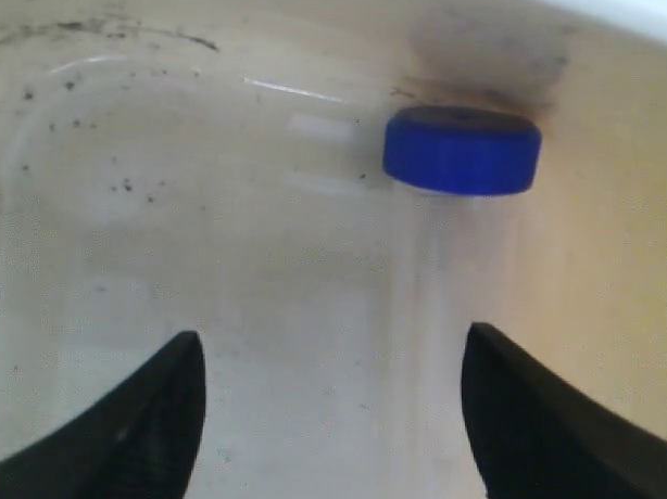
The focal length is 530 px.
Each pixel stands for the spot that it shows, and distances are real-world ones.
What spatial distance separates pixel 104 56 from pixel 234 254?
0.052 meters

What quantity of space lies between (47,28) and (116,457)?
0.279ft

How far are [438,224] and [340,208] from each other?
0.084 ft

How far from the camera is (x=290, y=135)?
12.4 centimetres

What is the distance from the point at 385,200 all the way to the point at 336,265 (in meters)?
0.021

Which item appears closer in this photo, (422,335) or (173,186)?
(173,186)

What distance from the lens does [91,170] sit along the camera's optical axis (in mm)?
121

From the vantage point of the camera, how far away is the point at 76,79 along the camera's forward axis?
115 millimetres

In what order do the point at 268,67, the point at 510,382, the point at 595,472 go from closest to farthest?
the point at 595,472
the point at 510,382
the point at 268,67

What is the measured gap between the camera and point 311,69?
11.7 centimetres

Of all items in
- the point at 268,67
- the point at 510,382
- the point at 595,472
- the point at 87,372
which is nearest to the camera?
the point at 595,472

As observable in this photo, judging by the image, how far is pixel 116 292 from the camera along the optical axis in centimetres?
13.1

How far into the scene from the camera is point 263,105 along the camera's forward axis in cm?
12.1

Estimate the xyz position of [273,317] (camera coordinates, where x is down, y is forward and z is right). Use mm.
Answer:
(17, 139, -16)

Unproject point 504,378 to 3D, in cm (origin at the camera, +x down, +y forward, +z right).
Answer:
(2.2, 9.5, 3.0)

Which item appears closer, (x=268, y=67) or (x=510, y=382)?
(x=510, y=382)

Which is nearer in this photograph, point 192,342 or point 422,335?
point 192,342

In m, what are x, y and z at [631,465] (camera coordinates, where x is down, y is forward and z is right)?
(0.027, 0.069, 0.037)

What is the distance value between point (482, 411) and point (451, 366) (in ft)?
0.143

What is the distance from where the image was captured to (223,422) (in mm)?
147

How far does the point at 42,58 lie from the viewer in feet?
0.368

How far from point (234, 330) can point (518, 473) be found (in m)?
0.076

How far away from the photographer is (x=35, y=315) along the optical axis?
0.429 ft
